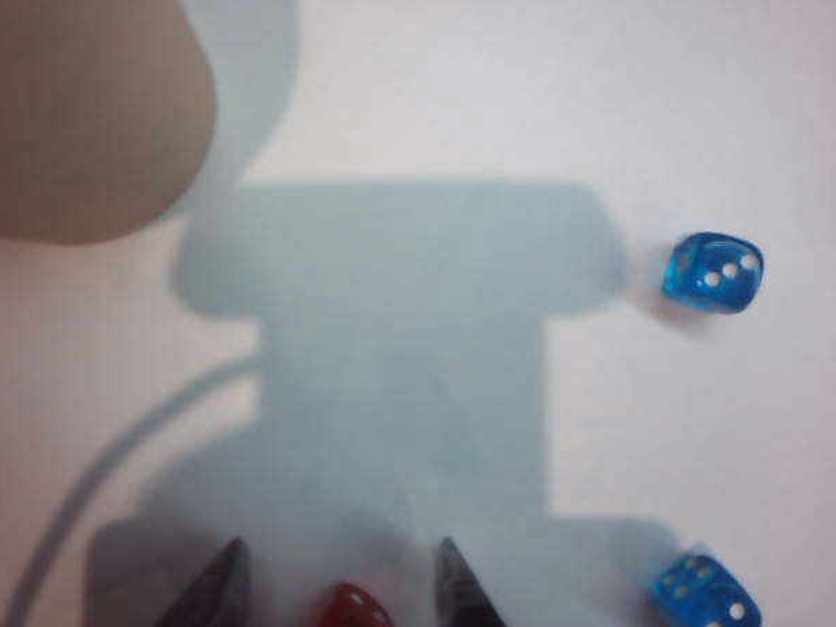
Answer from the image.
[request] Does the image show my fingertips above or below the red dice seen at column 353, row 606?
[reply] above
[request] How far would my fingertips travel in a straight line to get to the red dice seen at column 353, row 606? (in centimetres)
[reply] roughly 2.2 cm
